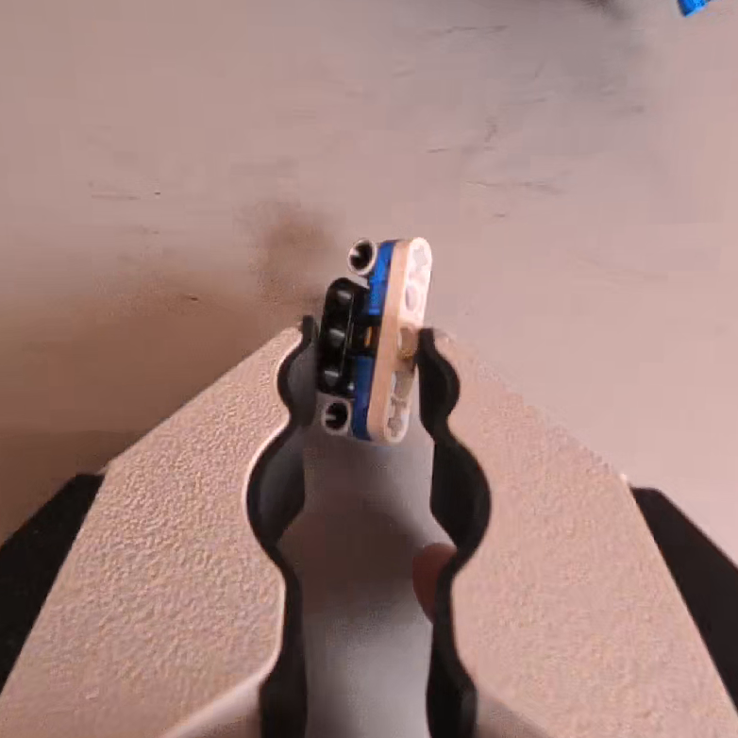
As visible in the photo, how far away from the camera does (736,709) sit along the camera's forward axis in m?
0.066

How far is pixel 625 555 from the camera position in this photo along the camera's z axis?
8.3cm

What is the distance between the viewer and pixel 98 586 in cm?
7.9

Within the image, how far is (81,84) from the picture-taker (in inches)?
8.37

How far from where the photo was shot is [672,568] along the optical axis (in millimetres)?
81

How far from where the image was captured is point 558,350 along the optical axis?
0.171m

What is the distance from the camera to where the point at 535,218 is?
180mm

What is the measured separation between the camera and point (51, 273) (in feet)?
0.651
